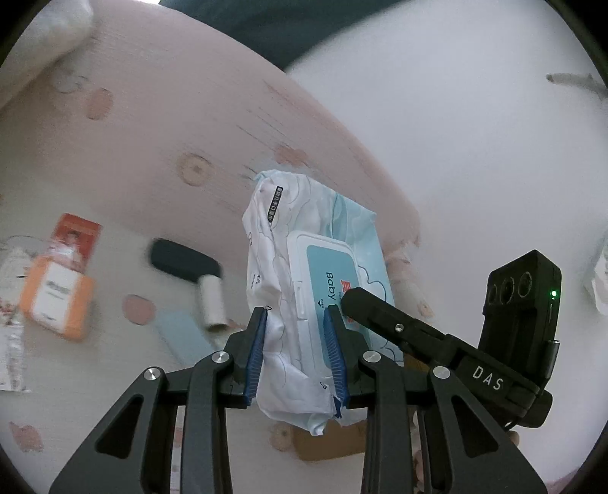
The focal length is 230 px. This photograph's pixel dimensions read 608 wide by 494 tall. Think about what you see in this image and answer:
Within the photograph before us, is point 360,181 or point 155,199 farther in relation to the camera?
point 360,181

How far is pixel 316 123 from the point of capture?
1.498ft

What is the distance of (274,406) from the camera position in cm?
10.2

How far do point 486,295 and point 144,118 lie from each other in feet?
1.864

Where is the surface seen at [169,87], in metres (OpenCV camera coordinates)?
(-0.243, -0.313, 0.304)

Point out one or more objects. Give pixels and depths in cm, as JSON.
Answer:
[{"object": "hard flip lid", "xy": [304, 281], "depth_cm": 12.4}]

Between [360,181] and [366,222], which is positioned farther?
[360,181]

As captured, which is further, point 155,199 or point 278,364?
point 155,199

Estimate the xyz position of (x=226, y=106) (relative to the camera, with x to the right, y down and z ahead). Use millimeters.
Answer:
(-139, -283, 370)

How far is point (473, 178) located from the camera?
62.0cm

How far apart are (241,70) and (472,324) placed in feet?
2.777

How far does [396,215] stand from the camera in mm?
693

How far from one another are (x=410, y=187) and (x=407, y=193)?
0.077 ft

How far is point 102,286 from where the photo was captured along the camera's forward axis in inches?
10.69

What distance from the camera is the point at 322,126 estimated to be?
1.527ft

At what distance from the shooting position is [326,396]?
4.00 inches

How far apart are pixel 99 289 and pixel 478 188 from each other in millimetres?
1028

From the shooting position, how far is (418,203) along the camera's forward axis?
77.8cm
